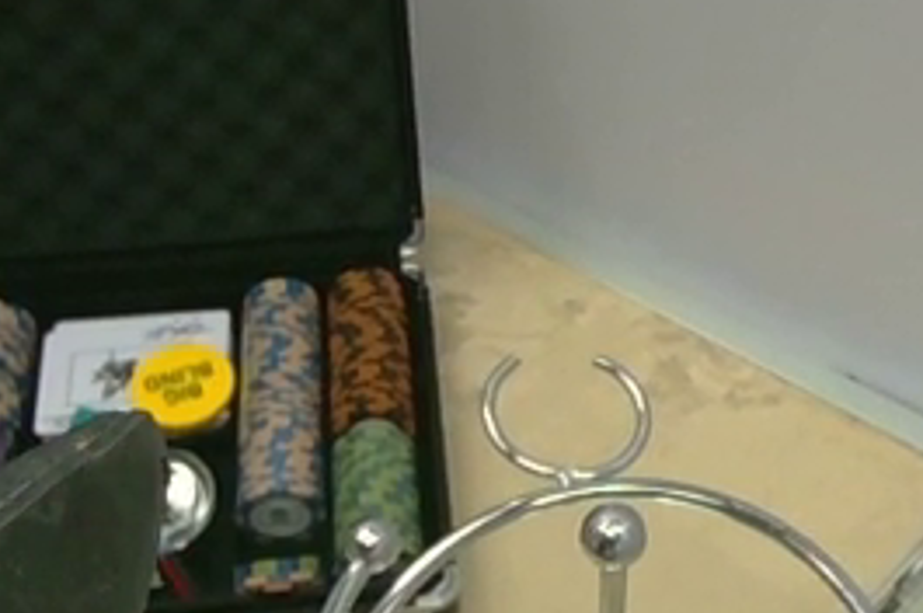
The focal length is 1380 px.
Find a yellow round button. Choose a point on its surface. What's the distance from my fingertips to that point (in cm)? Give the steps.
Where the fingertips would meet: pixel (551, 440), depth: about 14.9 cm
Yellow round button: pixel (182, 384), depth: about 66.5 cm
Ahead = object depth - fingertip depth = 66.5 - 14.9 = 51.6 cm
Right of the fingertips: about -18.3 cm
Down from the fingertips: about 3.5 cm
Straight-line distance = sqrt(ahead^2 + right^2 + down^2) = sqrt(51.6^2 + (-18.3)^2 + 3.5^2) = 54.9 cm
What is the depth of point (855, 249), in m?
0.69
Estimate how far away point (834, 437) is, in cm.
69.2
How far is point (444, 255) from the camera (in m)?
0.78
